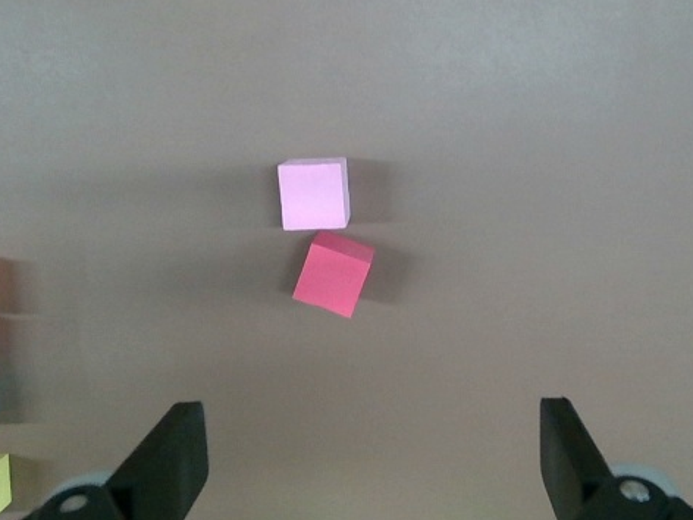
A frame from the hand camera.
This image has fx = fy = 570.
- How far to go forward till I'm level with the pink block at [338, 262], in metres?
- 0.38 m
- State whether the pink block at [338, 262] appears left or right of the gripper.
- Left
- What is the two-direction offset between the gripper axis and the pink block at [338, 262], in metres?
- Left 0.06 m and down 0.04 m
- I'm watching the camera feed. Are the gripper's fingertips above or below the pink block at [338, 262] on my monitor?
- Below
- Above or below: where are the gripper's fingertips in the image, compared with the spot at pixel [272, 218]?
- Below
